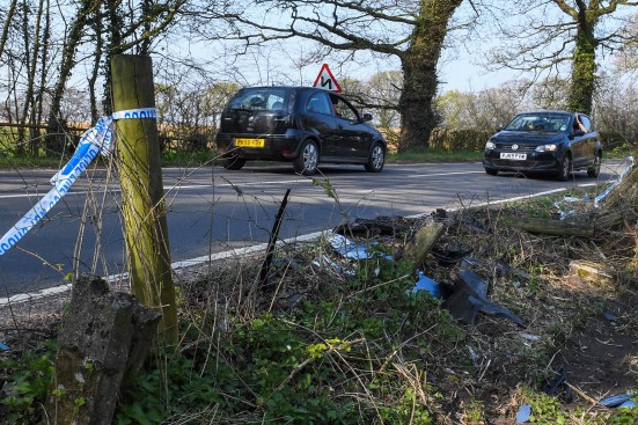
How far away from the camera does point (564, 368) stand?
4873mm

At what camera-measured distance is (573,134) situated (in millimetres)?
17574

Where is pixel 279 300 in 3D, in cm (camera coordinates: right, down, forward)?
(-23, 51, 438)

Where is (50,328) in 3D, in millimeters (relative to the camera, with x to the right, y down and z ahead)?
(-1208, 523, 3448)

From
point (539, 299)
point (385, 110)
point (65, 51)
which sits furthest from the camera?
point (385, 110)

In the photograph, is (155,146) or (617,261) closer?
(155,146)

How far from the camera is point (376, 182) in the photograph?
45.4 feet

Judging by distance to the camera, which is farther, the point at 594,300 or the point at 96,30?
the point at 96,30

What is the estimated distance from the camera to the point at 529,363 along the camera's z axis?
4690mm

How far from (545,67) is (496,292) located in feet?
103

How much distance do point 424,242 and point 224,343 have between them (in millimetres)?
2322

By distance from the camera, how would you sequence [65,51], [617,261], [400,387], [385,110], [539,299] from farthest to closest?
[385,110]
[65,51]
[617,261]
[539,299]
[400,387]

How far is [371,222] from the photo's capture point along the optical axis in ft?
20.0

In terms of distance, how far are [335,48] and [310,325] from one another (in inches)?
1010

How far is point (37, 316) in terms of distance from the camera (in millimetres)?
3851

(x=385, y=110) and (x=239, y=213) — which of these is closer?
(x=239, y=213)

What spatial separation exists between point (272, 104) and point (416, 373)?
11.4m

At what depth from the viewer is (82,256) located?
3.87 metres

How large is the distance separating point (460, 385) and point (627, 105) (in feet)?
45.9

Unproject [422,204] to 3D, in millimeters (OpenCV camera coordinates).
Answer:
(1364, -103, 10084)

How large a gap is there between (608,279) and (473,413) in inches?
124

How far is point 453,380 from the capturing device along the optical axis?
13.8 feet

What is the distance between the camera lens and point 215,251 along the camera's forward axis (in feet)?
18.5
